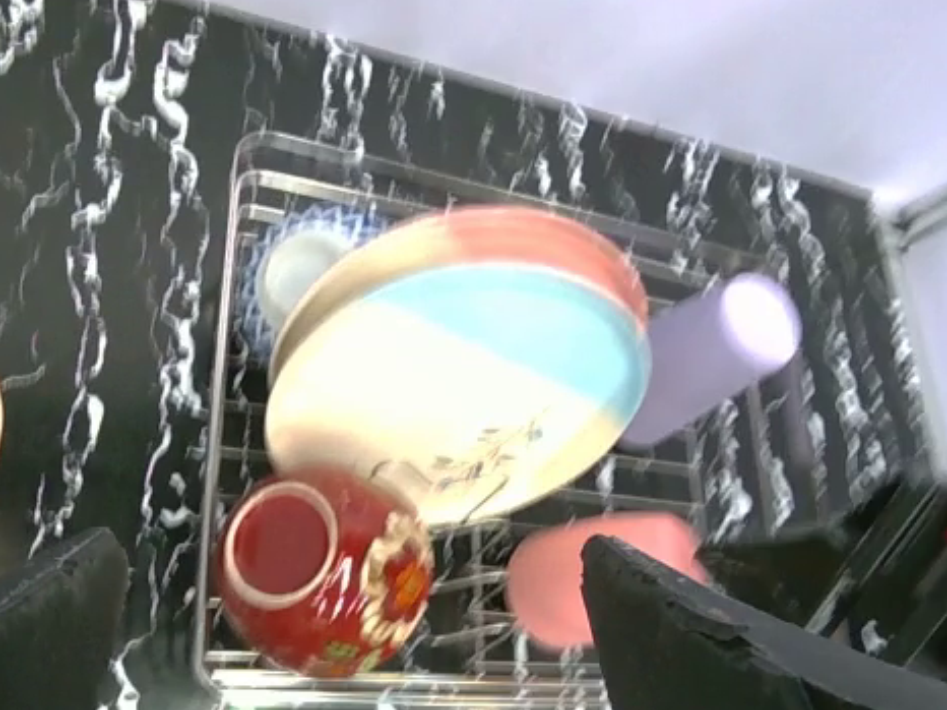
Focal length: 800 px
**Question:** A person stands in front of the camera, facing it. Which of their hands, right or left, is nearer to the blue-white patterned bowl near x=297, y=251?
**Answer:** right

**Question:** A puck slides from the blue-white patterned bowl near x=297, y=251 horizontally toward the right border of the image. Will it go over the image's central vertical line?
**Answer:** yes

